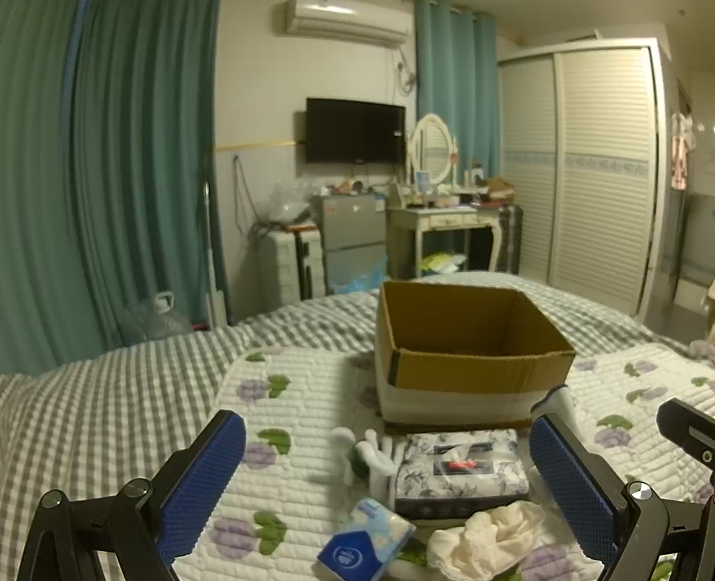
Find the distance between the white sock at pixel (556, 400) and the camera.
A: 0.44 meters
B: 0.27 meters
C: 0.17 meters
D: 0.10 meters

B: 0.27 meters

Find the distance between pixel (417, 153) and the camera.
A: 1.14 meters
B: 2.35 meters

B: 2.35 meters

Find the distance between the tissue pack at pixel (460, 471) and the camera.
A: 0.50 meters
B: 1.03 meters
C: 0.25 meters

C: 0.25 meters

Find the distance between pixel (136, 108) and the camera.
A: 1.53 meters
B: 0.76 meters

A: 1.53 meters

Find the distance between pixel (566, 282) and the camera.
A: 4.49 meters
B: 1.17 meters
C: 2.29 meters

C: 2.29 meters

